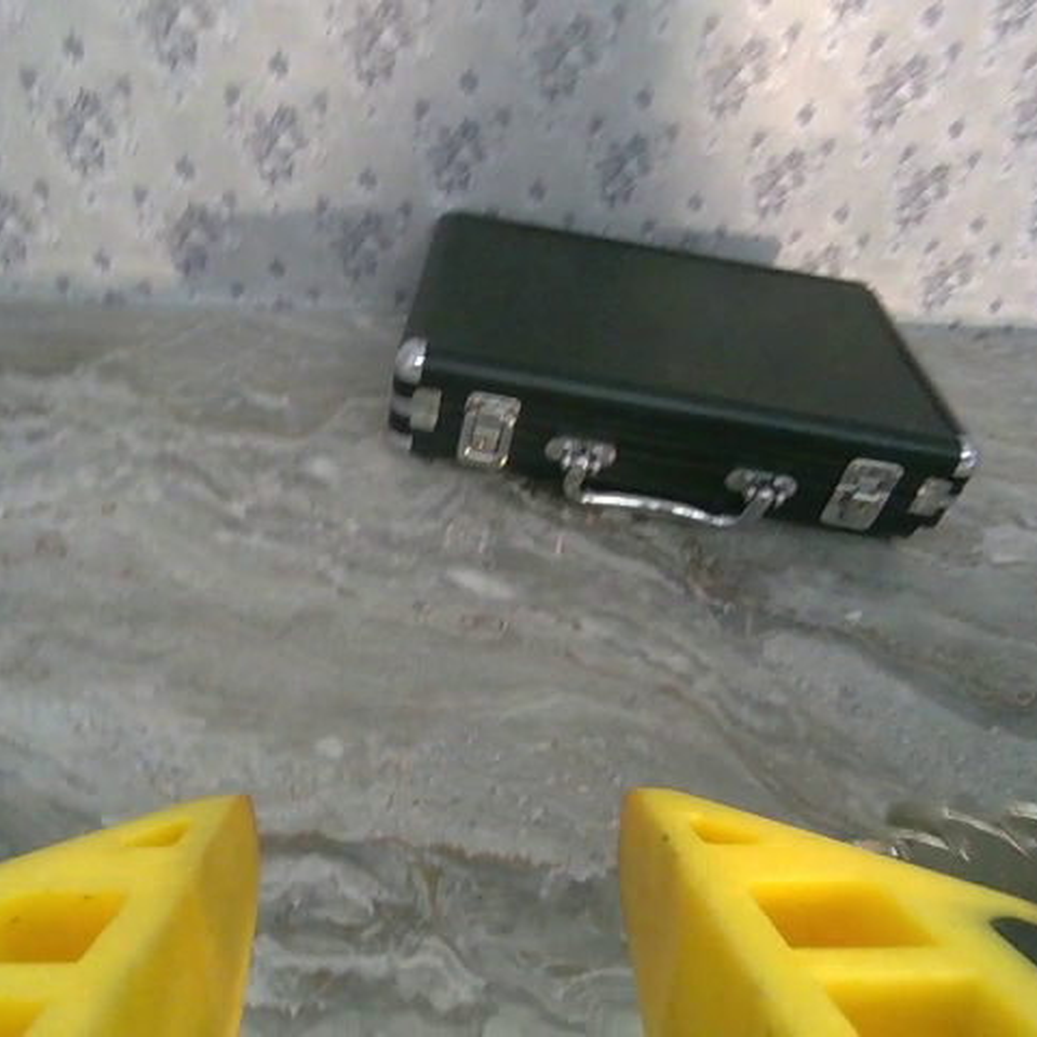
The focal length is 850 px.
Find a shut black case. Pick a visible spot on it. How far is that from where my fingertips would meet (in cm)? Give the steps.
Where the fingertips would meet: pixel (435, 838), depth ≈ 9.3 cm
Shut black case: pixel (672, 398), depth ≈ 42.1 cm
Forward = object depth - fingertip depth = 42.1 - 9.3 = 32.8 cm
Right of the fingertips ≈ 12.3 cm
Down from the fingertips ≈ -9.5 cm
Distance = √(forward² + right² + down²) = √(32.8² + 12.3² + (-9.5)²) = 36.3 cm
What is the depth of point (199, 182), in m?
0.541
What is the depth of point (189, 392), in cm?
49.2
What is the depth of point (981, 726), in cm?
37.7
